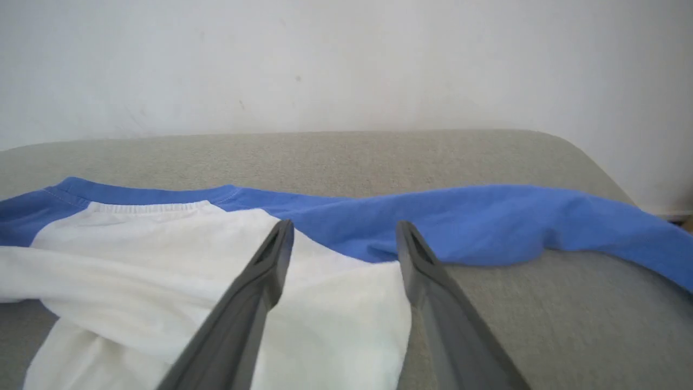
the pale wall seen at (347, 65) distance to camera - 45.4 cm
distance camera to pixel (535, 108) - 46.2 cm
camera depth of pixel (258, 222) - 24.9 cm
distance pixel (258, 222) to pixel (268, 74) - 33.8 cm
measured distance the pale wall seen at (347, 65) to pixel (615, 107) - 46.9 cm
